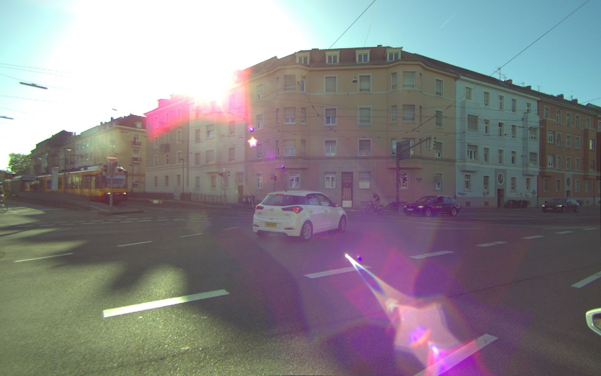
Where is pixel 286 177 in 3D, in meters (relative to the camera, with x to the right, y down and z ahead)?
(-1.82, -1.36, 34.31)

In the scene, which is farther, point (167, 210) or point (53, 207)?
point (53, 207)

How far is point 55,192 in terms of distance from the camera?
27503 mm

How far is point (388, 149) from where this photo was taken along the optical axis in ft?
108

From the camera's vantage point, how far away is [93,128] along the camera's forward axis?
79.0 meters

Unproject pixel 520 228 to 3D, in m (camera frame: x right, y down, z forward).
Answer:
(8.13, 1.38, 11.52)

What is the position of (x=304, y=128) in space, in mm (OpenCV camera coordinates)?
(224, -6491, 33802)

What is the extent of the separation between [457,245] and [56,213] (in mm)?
19209

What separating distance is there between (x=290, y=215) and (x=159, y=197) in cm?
2884

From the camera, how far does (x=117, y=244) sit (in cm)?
732

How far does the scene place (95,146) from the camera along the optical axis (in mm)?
74163

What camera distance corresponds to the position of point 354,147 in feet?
110

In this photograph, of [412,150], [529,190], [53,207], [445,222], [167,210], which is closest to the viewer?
[445,222]

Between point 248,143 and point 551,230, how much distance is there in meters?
31.1

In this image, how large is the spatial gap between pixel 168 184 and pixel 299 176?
2730cm

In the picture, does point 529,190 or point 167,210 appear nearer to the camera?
point 167,210

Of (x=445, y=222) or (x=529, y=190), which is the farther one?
(x=529, y=190)

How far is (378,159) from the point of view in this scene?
3323 centimetres

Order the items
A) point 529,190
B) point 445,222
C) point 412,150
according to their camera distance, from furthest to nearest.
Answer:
1. point 529,190
2. point 412,150
3. point 445,222

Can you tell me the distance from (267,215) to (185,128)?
142ft

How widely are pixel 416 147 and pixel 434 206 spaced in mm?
13509

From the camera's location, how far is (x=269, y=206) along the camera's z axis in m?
8.86

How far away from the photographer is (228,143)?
4015 cm
